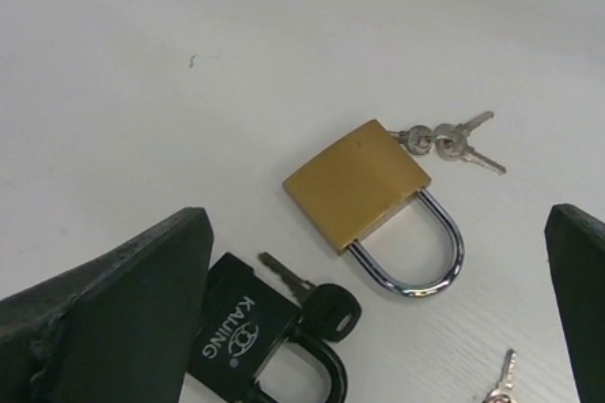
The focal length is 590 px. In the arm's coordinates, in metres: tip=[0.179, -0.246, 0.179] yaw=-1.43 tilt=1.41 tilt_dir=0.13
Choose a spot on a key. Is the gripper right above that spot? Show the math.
Key: at (332, 309)
Going straight down, the gripper lands at: (359, 350)
Offset right in the picture ~ -0.015 m
Offset up in the picture ~ 0.018 m
Picture right, in the arm's axes = (cos(yaw), sin(yaw)) = (cos(-1.43), sin(-1.43)) = (0.140, -0.990)
Picture up, in the arm's axes = (-sin(yaw), cos(yaw)) = (0.990, 0.140)
Move = offset right * picture right + offset up * picture up = -0.015 * (0.140, -0.990) + 0.018 * (0.990, 0.140) = (0.016, 0.017) m
Target = tip + move = (0.179, -0.246) + (0.016, 0.017) = (0.195, -0.229) m
Length of the move = sqrt(0.016**2 + 0.017**2) = 0.023 m
Lined up (within 0.02 m)? 0.023 >= 0.02, so no
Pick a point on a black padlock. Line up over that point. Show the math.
Black padlock: at (252, 316)
Going straight down, the gripper lands at: (359, 350)
Offset right in the picture ~ -0.051 m
Offset up in the picture ~ 0.010 m
Picture right, in the arm's axes = (cos(yaw), sin(yaw)) = (cos(-1.43), sin(-1.43)) = (0.140, -0.990)
Picture up, in the arm's axes = (-sin(yaw), cos(yaw)) = (0.990, 0.140)
Move = offset right * picture right + offset up * picture up = -0.051 * (0.140, -0.990) + 0.010 * (0.990, 0.140) = (0.003, 0.052) m
Target = tip + move = (0.179, -0.246) + (0.003, 0.052) = (0.182, -0.194) m
Length of the move = sqrt(0.003**2 + 0.052**2) = 0.052 m
Lined up before the move (within 0.02 m)? 0.052 >= 0.02, so no
